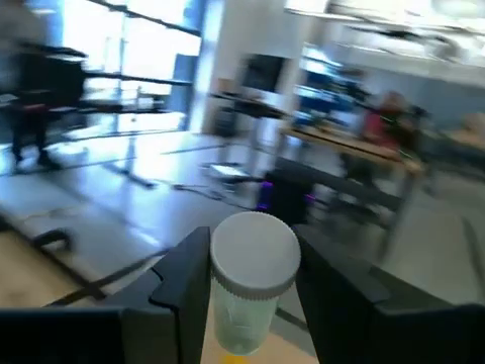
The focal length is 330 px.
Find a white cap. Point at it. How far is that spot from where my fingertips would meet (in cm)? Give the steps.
Where the fingertips would meet: pixel (257, 237), depth ~ 10.9 cm
White cap: pixel (255, 244), depth ~ 9.4 cm
Forward = object depth - fingertip depth = 9.4 - 10.9 = -1.5 cm
Right of the fingertips ~ -0.2 cm
Down from the fingertips ~ -0.1 cm
Distance = sqrt(forward**2 + right**2 + down**2) = sqrt((-1.5)**2 + (-0.2)**2 + (-0.1)**2) = 1.5 cm
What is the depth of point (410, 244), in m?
3.047
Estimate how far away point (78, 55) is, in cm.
229.8
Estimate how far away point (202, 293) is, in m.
0.083
